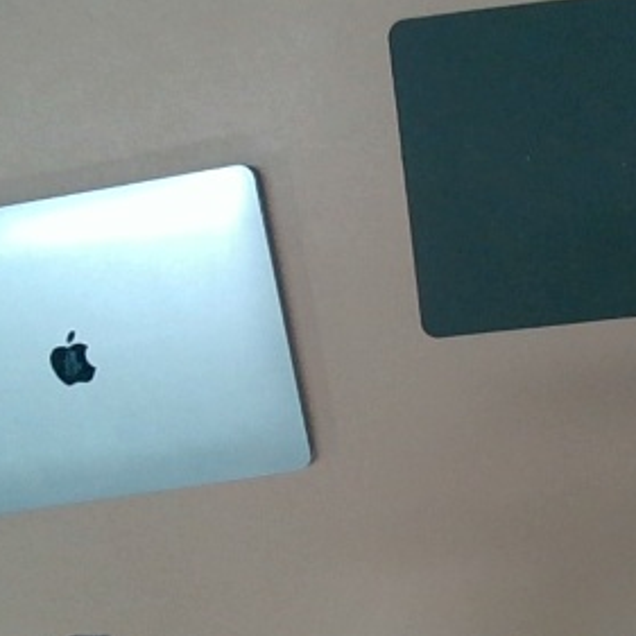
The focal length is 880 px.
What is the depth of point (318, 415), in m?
0.619
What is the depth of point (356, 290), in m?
0.600
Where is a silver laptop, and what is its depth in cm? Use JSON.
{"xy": [64, 349], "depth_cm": 60.5}
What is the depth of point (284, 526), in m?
0.638
